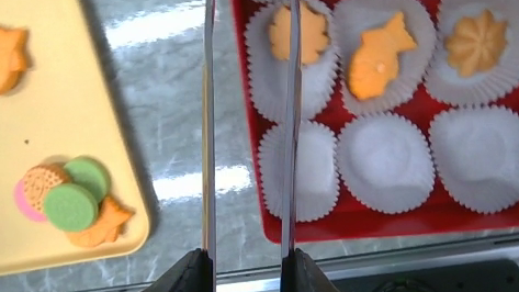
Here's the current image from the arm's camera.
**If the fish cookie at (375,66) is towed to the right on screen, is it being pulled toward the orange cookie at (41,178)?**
no

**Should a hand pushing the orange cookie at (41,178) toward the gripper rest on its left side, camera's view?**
yes

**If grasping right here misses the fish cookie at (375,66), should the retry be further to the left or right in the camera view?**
right

